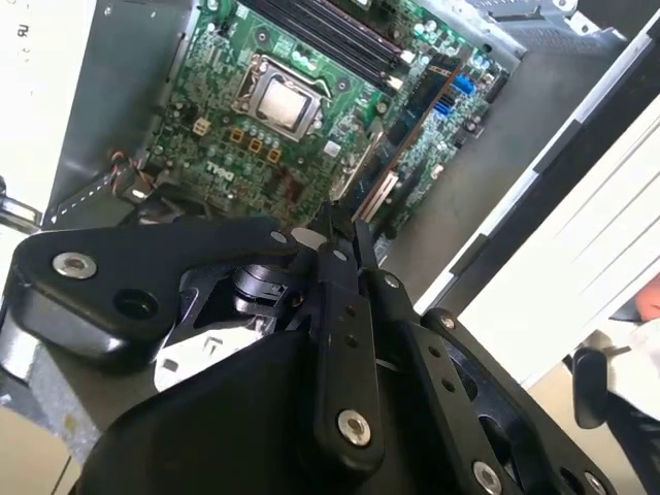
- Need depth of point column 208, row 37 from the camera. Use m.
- Approximately 0.330m.
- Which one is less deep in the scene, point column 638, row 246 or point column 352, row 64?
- Point column 352, row 64.
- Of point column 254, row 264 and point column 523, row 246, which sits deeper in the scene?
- Point column 523, row 246.
